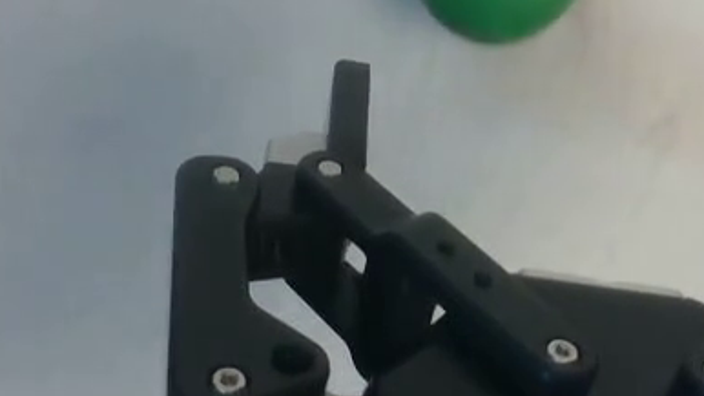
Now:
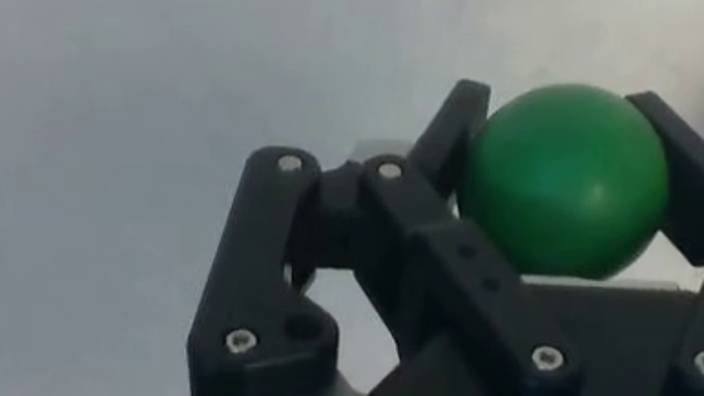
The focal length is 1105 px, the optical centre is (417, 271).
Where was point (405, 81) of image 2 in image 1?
[506, 122]
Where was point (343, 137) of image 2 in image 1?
[425, 181]
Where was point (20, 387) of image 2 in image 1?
out of view
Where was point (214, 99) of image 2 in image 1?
[277, 134]
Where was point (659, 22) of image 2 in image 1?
out of view
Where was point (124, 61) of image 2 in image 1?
[175, 87]
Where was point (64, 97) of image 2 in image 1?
[98, 125]
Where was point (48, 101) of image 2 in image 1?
[78, 128]
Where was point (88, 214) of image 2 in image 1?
[116, 253]
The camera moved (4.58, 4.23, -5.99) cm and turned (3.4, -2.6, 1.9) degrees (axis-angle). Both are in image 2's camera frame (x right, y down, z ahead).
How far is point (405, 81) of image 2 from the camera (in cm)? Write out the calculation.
In image 1: (506, 122)
Lens distortion: small
With the camera's turn undone = (506, 122) rotated by (-3.4, 2.6, -1.9) degrees = (552, 184)
Parallax in x = 552 - 405 = 147 px
Pixels from centre = 552 - 417 = 135 px
Depth = (focal length × move right - pixels from centre × move ahead) / parallax = (1105 × 4.58 - 135 × (-5.99)) / 147 = (5060.9 - (-808.65)) / 147 = 5869.55 / 147 = 39.9 cm
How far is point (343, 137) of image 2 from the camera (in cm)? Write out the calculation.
In image 1: (425, 181)
Lens distortion: small
With the camera's turn undone = (425, 181) rotated by (-3.4, 2.6, -1.9) degrees = (473, 246)
Parallax in x = 473 - 343 = 130 px
Pixels from centre = 473 - 417 = 56 px
Depth = (focal length × move right - pixels from centre × move ahead) / parallax = (1105 × 4.58 - 56 × (-5.99)) / 130 = (5060.9 - (-335.44)) / 130 = 5396.34 / 130 = 41.5 cm
